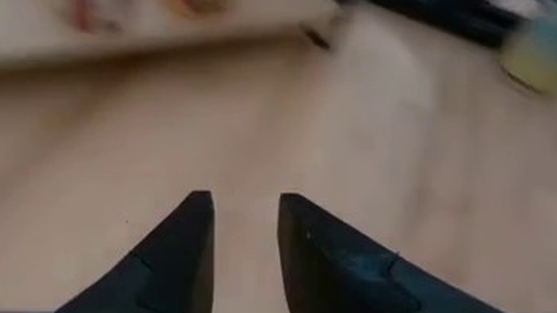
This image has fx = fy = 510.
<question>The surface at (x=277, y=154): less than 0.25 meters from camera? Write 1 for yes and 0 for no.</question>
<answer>0</answer>
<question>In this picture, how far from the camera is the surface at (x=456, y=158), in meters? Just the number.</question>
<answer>0.466</answer>
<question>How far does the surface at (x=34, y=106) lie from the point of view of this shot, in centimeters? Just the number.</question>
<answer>37.0</answer>
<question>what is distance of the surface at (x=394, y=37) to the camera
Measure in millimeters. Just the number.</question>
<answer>583</answer>
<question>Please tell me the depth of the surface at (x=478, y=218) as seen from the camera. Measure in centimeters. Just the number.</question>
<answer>42.2</answer>
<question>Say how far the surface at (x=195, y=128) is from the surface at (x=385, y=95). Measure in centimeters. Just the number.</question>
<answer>19.7</answer>
